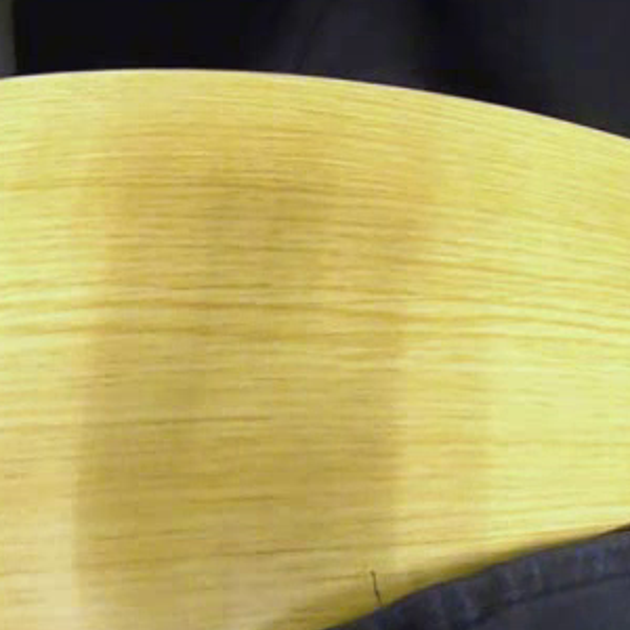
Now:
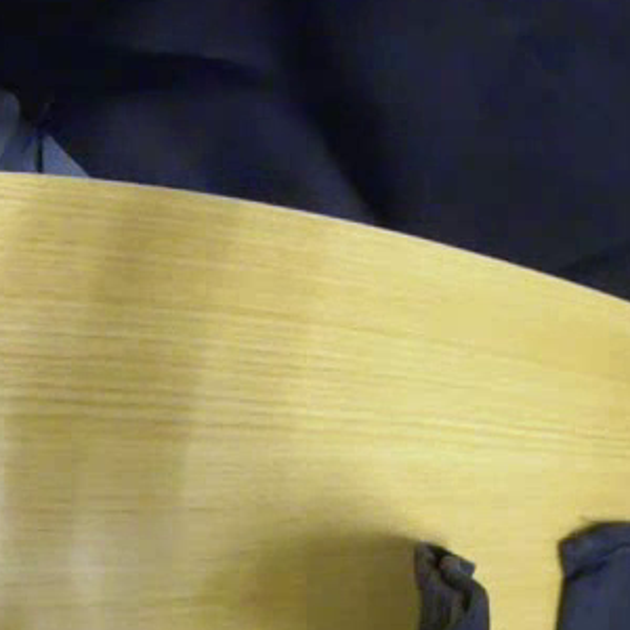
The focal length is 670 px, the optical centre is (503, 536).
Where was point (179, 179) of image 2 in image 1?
hidden
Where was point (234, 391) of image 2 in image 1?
out of view
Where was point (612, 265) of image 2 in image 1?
out of view
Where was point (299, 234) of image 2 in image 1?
out of view
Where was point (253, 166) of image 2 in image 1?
hidden
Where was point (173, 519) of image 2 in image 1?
out of view
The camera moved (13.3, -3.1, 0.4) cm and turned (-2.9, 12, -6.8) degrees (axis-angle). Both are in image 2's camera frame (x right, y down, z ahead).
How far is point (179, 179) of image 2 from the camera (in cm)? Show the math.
Match in image 1: hidden, so can't triangulate
Estimated depth ≈ 63.1 cm
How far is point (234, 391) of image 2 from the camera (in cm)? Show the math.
Match in image 1: out of view, so can't triangulate
Estimated depth ≈ 22.6 cm
